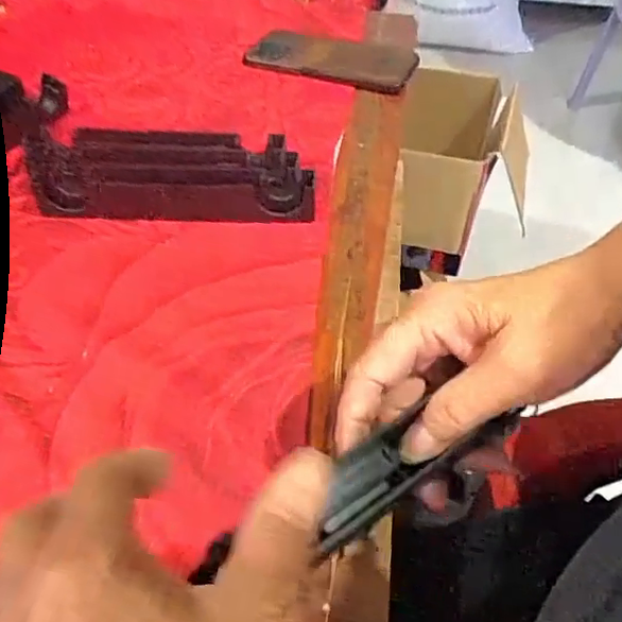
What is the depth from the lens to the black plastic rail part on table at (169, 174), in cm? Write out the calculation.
Edge pixels: (27, 172), (315, 180)
Actual span across the line of sight ≈ 21.2 cm
Span in pixels = sqrt((315 - 27)^2 + (180 - 172)^2) = 288 px
Focal length ≈ 630 px
Depth = focal length * actual span / span in pixels = 630 * 21.2 / 288 = 46.4 cm
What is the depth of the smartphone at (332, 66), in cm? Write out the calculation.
Edge pixels: (253, 43), (412, 74)
Actual span across the line of sight ≈ 16.1 cm
Span in pixels = sqrt((412 - 253)^2 + (74 - 43)^2) = 162 px
Depth = focal length * actual span / span in pixels = 630 * 16.1 / 162 = 62.6 cm
